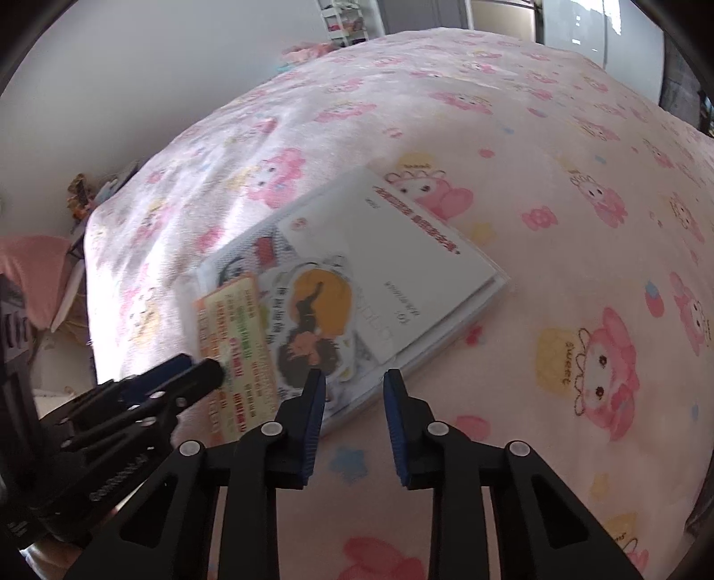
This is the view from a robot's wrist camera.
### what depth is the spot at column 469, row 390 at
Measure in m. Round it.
0.13 m

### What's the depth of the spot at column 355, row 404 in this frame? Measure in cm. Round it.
14 cm

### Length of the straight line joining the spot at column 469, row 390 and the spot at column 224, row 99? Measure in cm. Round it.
217 cm

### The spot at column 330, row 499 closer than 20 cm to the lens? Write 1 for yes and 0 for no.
1

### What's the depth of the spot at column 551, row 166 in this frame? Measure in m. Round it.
0.20 m

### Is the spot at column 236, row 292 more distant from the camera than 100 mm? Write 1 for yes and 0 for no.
1

